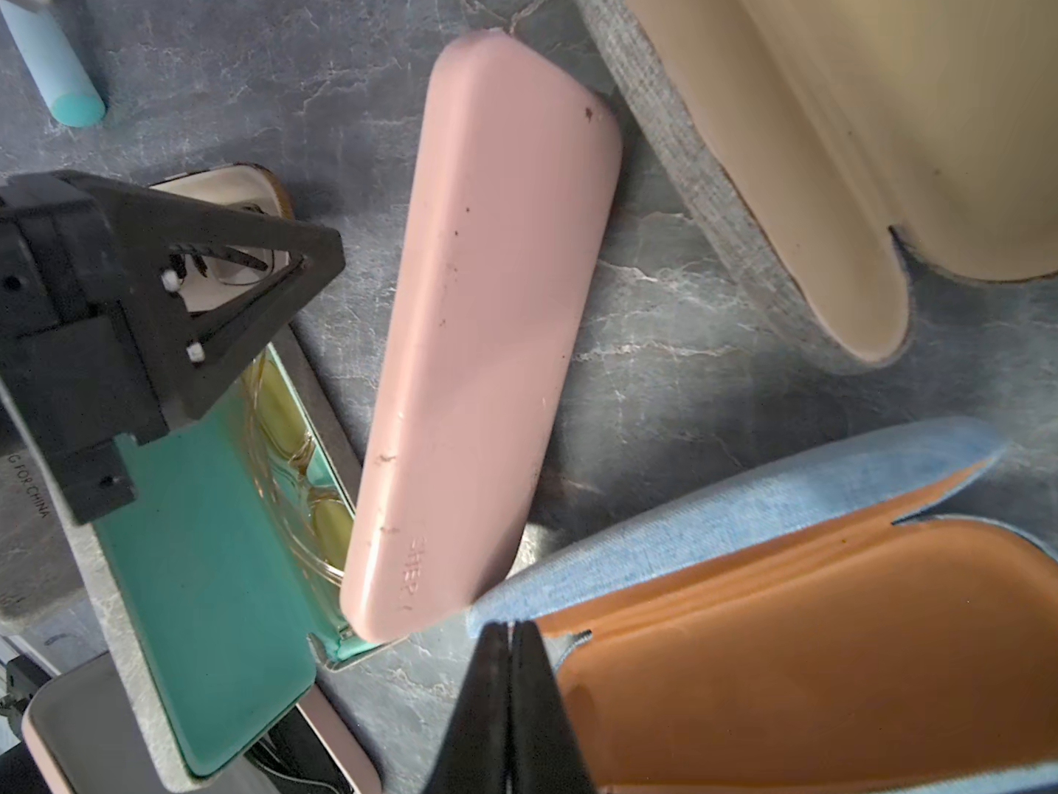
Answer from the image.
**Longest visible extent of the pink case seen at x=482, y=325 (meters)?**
0.163 m

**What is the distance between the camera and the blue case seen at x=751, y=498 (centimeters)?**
12.6 cm

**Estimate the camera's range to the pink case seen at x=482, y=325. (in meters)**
0.144 m

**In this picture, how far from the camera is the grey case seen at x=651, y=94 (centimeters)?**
12.4 cm

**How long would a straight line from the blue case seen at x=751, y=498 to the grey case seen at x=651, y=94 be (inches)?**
3.9 in

